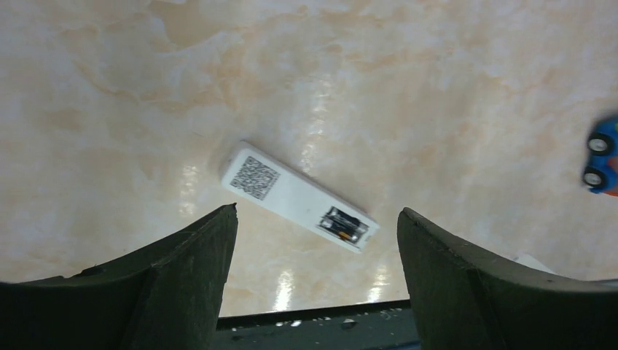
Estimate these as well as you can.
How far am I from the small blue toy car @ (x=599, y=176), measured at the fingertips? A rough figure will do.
17 inches.
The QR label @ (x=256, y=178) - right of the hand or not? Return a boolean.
False
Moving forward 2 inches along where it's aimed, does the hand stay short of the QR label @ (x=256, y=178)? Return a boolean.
True
